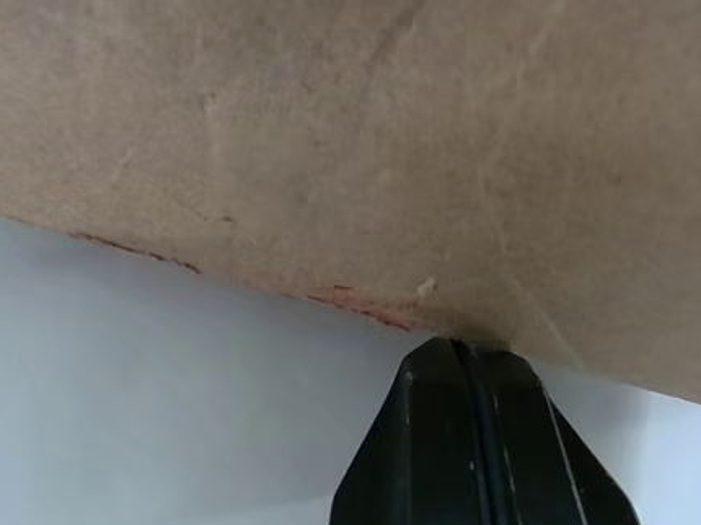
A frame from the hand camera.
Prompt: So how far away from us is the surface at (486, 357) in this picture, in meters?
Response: about 0.076 m

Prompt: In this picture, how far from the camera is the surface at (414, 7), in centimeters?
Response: about 5.3 cm

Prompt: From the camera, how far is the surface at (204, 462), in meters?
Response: about 0.099 m

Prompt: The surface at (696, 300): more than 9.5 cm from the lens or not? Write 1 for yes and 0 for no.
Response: 0

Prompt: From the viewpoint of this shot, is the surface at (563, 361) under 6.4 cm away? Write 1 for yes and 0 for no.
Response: 0

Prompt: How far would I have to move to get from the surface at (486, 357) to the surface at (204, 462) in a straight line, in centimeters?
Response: about 4.9 cm

